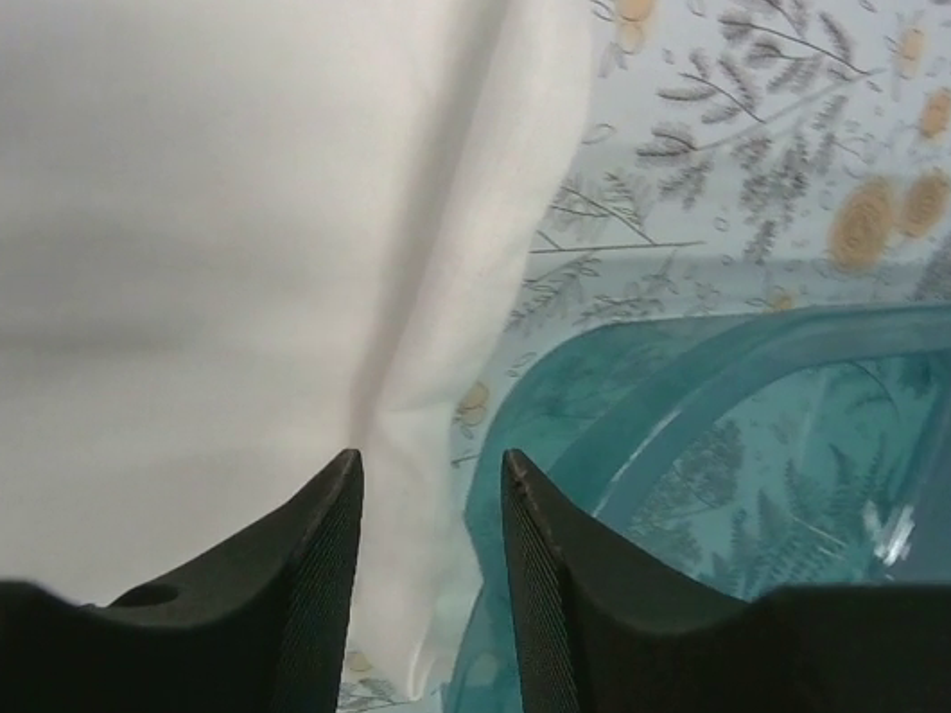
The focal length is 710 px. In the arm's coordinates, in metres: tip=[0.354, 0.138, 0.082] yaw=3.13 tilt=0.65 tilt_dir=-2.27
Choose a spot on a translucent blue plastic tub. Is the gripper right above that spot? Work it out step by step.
Translucent blue plastic tub: at (788, 448)
Where the gripper would land: (331, 360)
Error right in the image ≈ 0.221 m
Error up in the image ≈ -0.081 m
Image right, in the arm's axes = (cos(yaw), sin(yaw)) = (cos(3.13), sin(3.13)) = (-1.000, 0.012)
Image up, in the arm's axes = (-sin(yaw), cos(yaw)) = (-0.012, -1.000)
Move = error right * image right + error up * image up = 0.221 * (-1.000, 0.012) + (-0.081) * (-0.012, -1.000) = (-0.220, 0.084) m
New position = tip + move = (0.354, 0.138) + (-0.220, 0.084) = (0.134, 0.222) m
Length of the move = sqrt((-0.220)^2 + 0.084^2) = 0.235 m
Lined up (within 0.02 m)? 0.235 >= 0.02, so no
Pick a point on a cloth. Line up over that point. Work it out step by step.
Cloth: at (207, 191)
Where the gripper would land: (331, 360)
Error right in the image ≈ -0.030 m
Error up in the image ≈ 0.051 m
Image right, in the arm's axes = (cos(yaw), sin(yaw)) = (cos(3.13), sin(3.13)) = (-1.000, 0.012)
Image up, in the arm's axes = (-sin(yaw), cos(yaw)) = (-0.012, -1.000)
Move = error right * image right + error up * image up = -0.030 * (-1.000, 0.012) + 0.051 * (-0.012, -1.000) = (0.029, -0.051) m
New position = tip + move = (0.354, 0.138) + (0.029, -0.051) = (0.383, 0.087) m
Length of the move = sqrt(0.029^2 + (-0.051)^2) = 0.059 m
Lined up before moving (within 0.02 m)? 0.059 >= 0.02, so no
